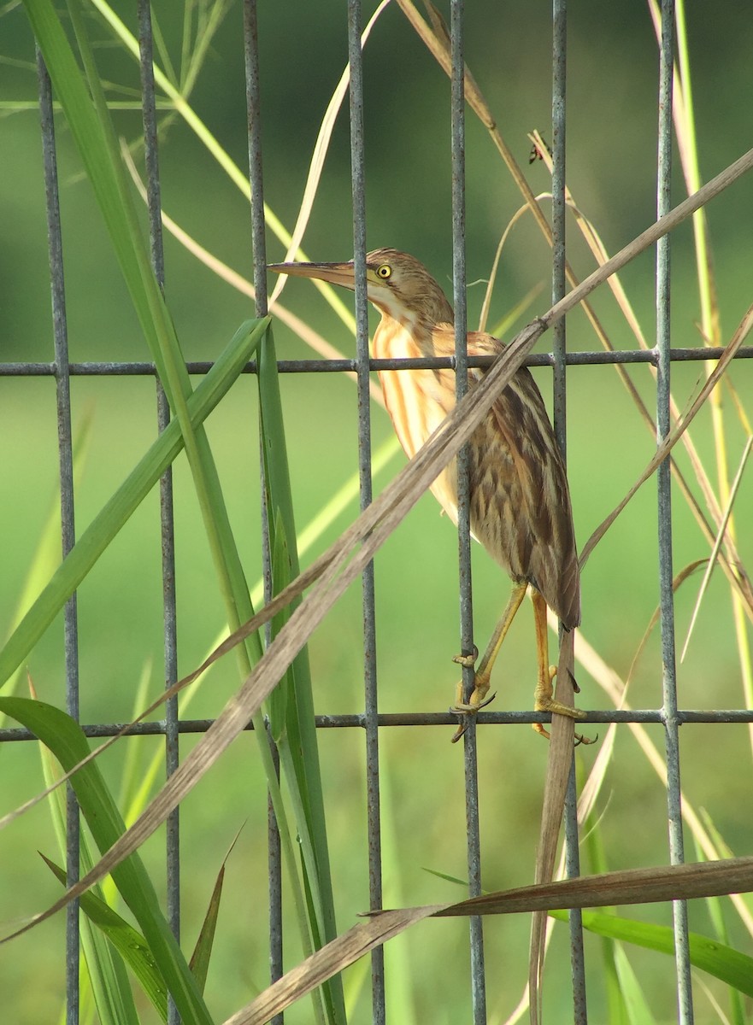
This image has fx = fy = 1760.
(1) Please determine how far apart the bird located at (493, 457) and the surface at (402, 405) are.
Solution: about 10.4 centimeters
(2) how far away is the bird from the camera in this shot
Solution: about 88.7 centimeters
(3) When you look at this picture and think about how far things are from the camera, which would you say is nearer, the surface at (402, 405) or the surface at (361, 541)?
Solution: the surface at (361, 541)
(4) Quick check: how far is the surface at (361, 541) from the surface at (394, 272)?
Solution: about 41.9 centimeters
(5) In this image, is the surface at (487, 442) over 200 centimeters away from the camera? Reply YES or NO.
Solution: NO
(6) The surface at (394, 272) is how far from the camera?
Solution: about 105.7 centimeters
